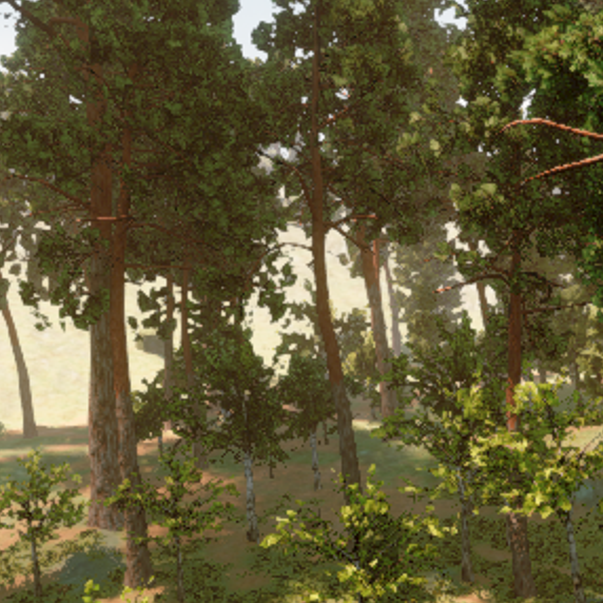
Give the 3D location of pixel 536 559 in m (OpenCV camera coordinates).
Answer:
(9.83, 10.74, 26.60)

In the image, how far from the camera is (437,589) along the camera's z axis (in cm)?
2413

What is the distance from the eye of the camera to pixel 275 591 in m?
25.5

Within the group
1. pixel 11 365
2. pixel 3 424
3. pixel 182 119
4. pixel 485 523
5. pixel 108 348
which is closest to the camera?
pixel 182 119

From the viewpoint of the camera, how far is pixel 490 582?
2435cm

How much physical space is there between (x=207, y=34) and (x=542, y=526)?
2524 centimetres

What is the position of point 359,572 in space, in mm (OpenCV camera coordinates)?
(1517, 6719, 16468)

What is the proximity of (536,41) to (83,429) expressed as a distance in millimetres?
54620

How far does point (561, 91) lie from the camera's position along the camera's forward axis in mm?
15186

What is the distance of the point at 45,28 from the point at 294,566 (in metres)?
25.9

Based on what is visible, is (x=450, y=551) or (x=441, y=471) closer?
(x=441, y=471)

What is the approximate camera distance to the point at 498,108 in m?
21.8

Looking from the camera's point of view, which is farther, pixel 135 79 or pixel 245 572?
pixel 135 79

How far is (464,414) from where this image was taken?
78.3 ft

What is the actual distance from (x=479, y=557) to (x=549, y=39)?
68.4 feet

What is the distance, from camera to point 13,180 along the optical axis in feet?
194

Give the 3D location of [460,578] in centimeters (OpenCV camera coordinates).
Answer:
(627, 1077, 2525)

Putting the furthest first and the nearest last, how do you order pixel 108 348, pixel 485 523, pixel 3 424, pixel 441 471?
pixel 3 424 > pixel 108 348 > pixel 485 523 > pixel 441 471

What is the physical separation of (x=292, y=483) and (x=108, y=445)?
1087 centimetres

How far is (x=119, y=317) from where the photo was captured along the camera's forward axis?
93.7ft

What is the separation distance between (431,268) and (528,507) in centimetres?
5471

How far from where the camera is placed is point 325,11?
29.2 metres

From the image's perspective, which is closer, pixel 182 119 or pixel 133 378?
pixel 182 119
